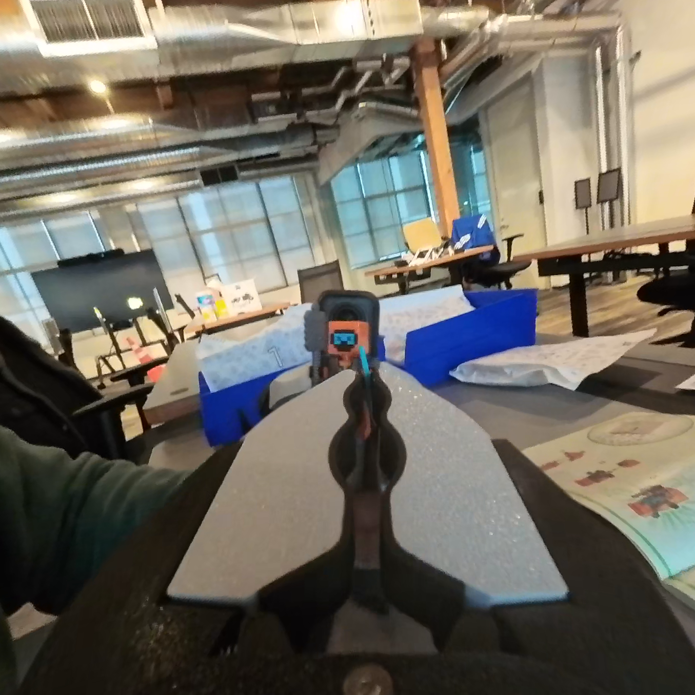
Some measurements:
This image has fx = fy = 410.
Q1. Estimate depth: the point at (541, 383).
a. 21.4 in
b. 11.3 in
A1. a

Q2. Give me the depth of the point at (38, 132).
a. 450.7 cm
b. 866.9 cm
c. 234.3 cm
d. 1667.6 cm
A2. a

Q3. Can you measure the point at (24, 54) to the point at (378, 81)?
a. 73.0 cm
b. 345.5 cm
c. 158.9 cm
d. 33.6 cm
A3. b

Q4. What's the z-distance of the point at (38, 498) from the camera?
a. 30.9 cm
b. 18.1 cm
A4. a

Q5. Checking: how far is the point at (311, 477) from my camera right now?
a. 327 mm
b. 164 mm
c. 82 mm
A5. c

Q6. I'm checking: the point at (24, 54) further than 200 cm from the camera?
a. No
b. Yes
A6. b

